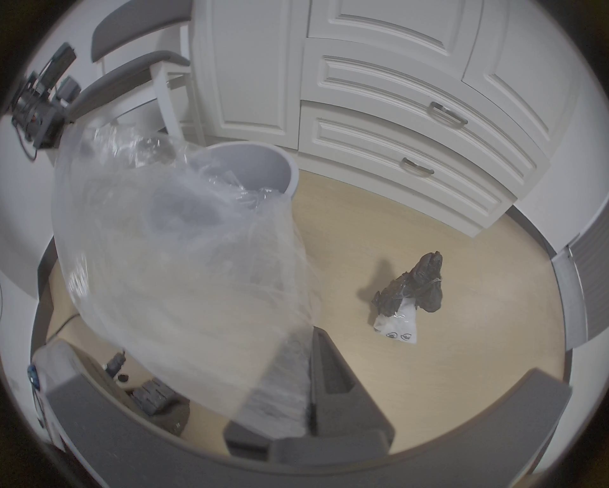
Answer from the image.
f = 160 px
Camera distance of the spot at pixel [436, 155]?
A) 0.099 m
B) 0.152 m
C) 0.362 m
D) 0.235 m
C

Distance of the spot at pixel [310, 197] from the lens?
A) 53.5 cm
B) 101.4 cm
A

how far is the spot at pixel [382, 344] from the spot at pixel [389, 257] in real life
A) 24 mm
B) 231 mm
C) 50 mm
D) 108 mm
B

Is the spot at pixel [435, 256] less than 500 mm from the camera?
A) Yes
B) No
A

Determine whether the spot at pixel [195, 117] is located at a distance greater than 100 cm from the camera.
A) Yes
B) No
B

